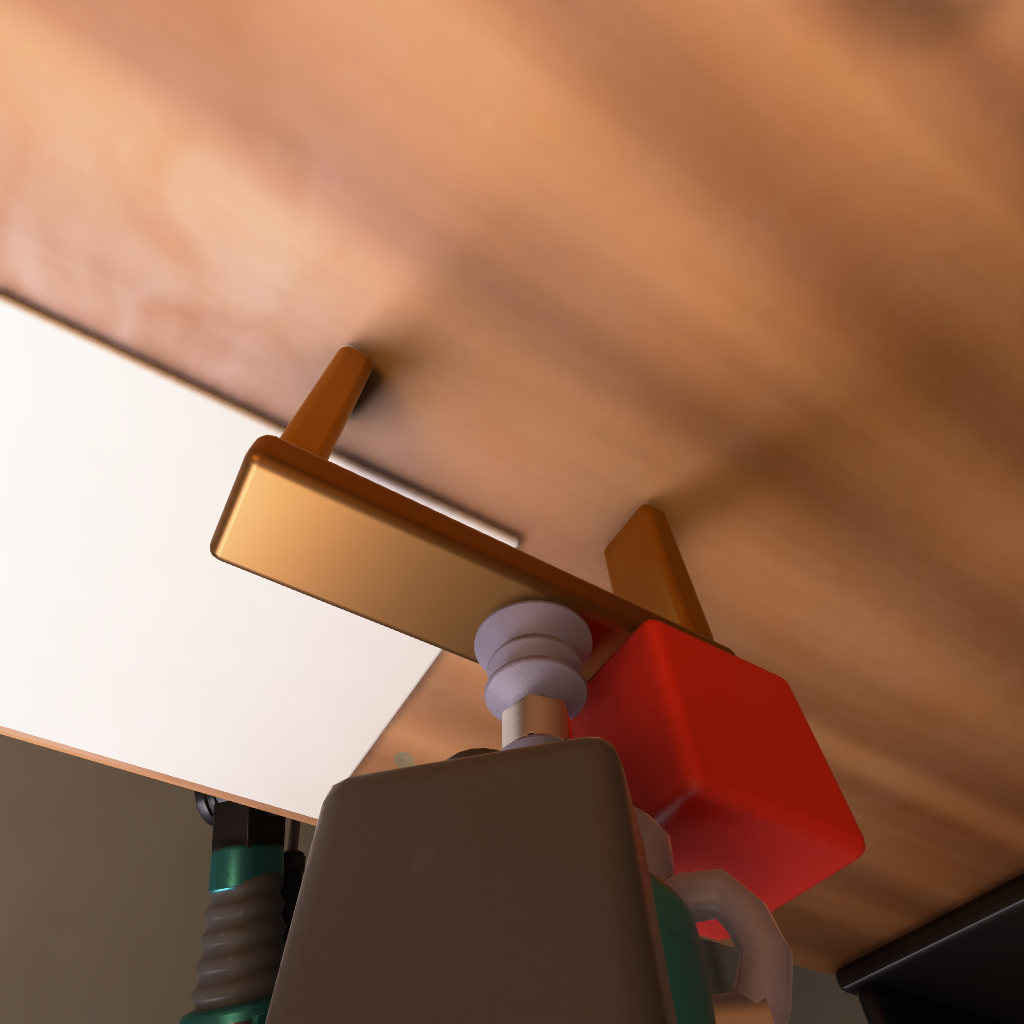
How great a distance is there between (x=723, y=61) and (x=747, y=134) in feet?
0.052

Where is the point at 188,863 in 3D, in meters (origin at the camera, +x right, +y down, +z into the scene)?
(-0.541, 0.588, 1.049)

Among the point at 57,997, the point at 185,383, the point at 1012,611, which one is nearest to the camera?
the point at 185,383

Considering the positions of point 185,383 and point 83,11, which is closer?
point 83,11

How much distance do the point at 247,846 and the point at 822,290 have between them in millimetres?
788

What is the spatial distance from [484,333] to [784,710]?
4.55 inches

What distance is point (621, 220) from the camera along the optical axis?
0.153m

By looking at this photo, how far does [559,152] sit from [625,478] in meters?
0.091

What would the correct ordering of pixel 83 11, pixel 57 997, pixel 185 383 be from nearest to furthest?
1. pixel 83 11
2. pixel 185 383
3. pixel 57 997

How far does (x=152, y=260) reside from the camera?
0.157 meters

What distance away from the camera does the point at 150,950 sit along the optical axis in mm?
940

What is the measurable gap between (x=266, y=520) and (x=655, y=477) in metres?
0.119

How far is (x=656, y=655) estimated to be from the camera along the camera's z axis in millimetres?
120

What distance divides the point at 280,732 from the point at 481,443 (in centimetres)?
15.2

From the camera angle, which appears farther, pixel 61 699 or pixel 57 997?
pixel 57 997

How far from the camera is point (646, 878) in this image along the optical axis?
2.36 inches

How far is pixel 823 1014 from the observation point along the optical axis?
3.898ft

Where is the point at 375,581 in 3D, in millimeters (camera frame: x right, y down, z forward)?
(-27, 14, 125)

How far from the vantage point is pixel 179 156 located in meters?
0.145

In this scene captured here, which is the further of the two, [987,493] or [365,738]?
[365,738]

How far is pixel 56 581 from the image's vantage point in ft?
0.682

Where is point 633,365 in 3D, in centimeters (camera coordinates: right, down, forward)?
(3.4, -4.1, 17.3)

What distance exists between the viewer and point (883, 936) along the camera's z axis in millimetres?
362
